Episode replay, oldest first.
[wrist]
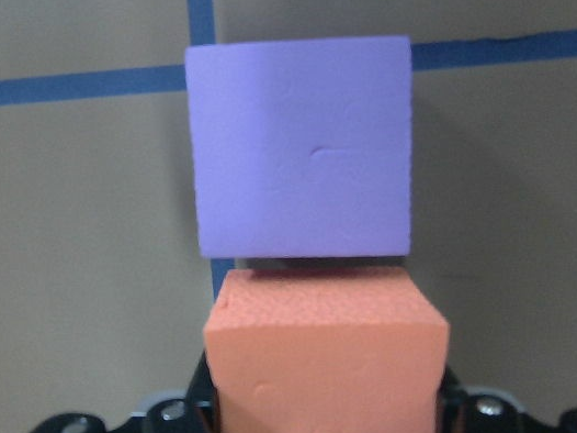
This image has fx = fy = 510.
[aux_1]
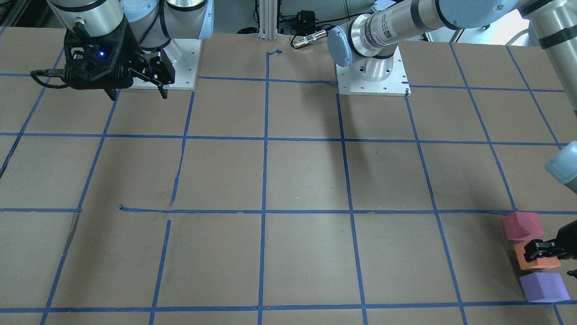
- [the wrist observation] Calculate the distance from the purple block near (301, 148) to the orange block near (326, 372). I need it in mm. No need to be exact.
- roughly 59 mm
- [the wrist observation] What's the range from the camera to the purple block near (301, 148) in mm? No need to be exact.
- Looks like 139 mm.
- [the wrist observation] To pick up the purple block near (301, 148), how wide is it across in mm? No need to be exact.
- 59 mm wide.
